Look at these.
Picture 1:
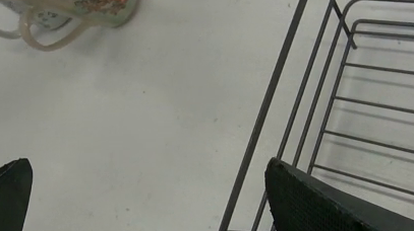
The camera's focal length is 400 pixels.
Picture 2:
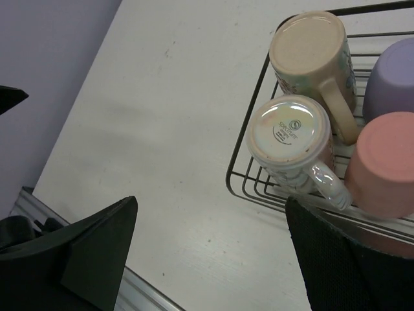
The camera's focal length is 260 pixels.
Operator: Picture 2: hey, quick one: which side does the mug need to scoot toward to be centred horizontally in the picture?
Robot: left
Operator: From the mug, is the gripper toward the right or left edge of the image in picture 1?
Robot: right
